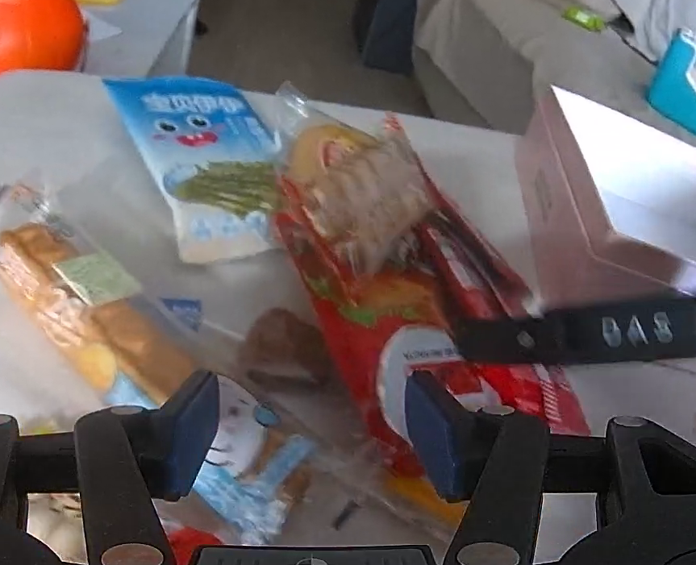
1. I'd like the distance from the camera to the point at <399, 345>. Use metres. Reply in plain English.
Depth: 0.233 meters.
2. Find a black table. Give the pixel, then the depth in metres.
The camera can't see the black table from here.
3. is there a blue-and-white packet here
yes
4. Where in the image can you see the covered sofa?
<523, 35>
